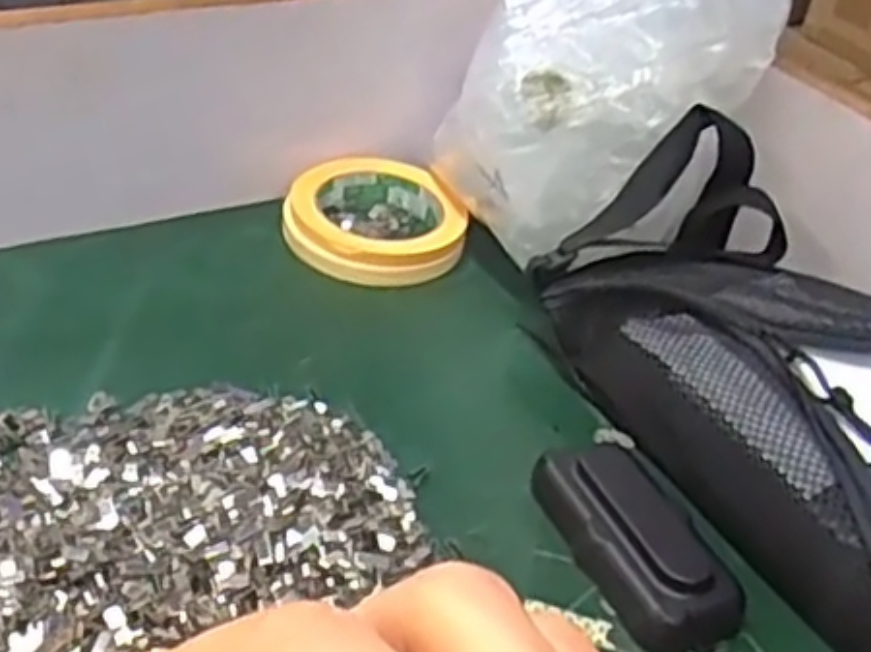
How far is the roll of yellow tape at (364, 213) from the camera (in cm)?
66.4
